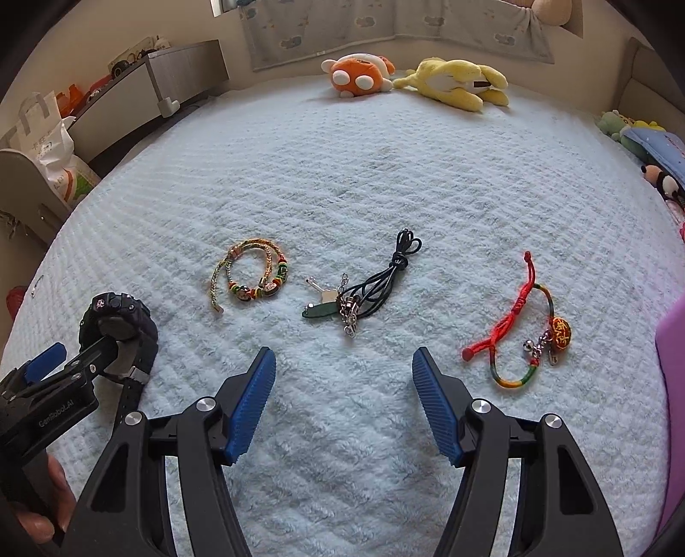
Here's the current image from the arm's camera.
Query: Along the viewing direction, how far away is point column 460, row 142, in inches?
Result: 10.8 in
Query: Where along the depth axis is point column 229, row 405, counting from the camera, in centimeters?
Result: 7.6 cm
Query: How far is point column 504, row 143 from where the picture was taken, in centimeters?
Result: 27.7 cm
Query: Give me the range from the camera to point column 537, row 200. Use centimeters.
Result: 20.0 cm
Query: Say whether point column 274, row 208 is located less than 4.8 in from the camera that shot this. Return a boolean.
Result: false
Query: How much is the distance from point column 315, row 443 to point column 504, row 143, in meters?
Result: 0.406 m
